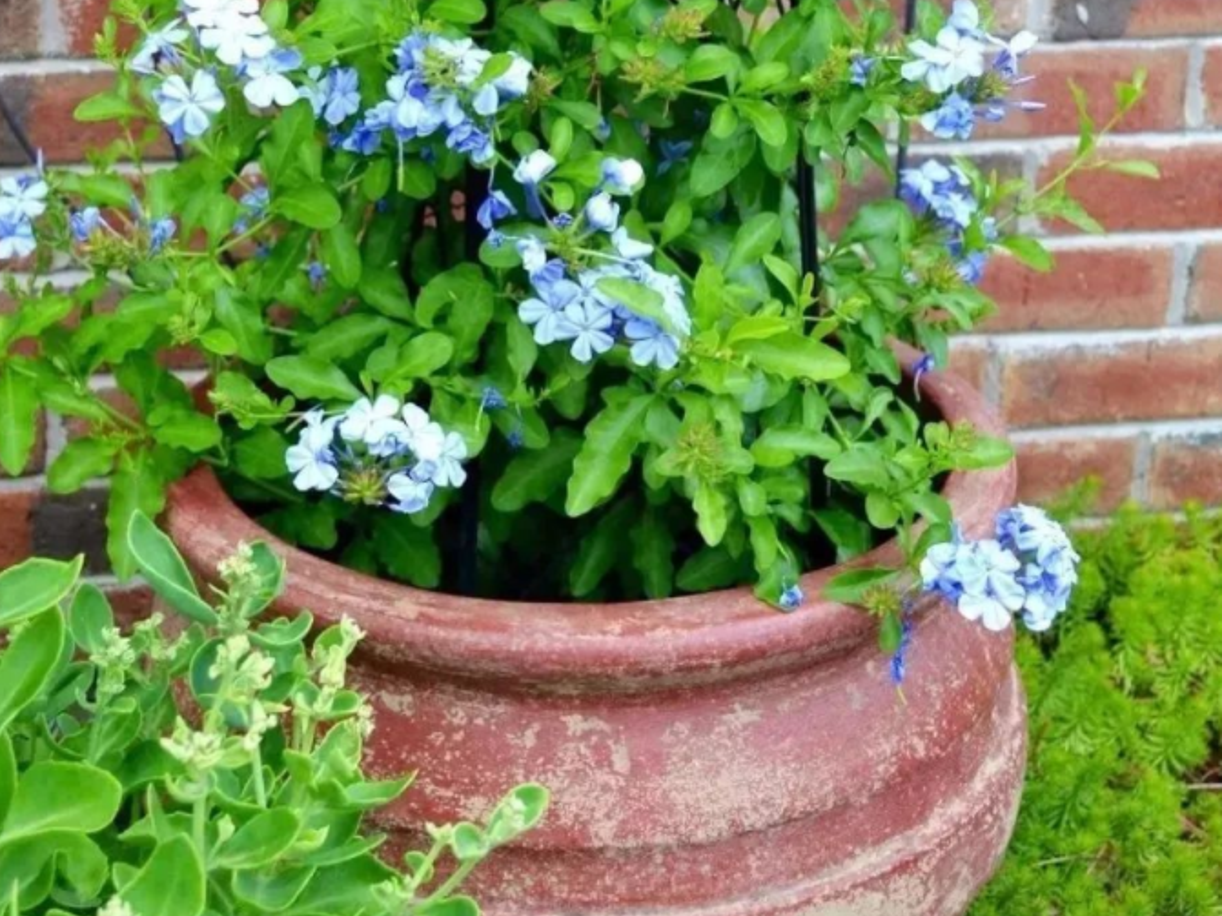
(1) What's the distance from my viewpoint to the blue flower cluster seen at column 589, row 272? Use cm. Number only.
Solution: 203.4
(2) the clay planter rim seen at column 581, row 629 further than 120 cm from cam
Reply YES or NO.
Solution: YES
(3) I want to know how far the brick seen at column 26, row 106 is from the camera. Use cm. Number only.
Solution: 264.3
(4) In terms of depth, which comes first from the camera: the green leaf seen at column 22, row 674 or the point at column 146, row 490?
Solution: green leaf seen at column 22, row 674
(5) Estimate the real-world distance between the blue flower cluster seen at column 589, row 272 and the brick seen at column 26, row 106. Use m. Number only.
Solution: 0.767
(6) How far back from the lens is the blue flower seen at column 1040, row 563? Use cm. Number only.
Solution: 207.9
